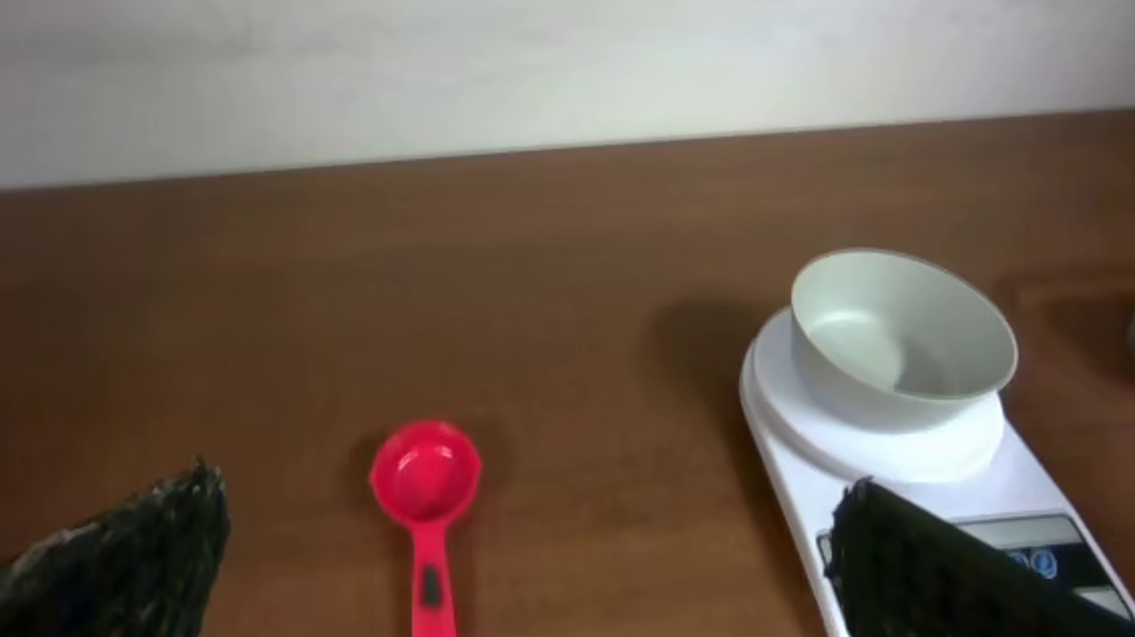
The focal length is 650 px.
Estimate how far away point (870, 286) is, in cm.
42.1
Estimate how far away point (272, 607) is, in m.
0.330
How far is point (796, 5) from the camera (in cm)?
62.3
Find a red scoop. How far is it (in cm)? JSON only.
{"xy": [426, 469], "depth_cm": 37.8}
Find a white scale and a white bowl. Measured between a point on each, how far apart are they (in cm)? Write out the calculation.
White scale: pixel (979, 483), depth ≈ 35.9 cm
White bowl: pixel (904, 348), depth ≈ 41.0 cm
Difference in the image plane ≈ 7.1 cm
Depth difference = 41.0 - 35.9 = 5.1 cm
Total distance = √(difference in the image plane² + depth difference²) = √(7.1² + 5.1²) = 8.7 cm
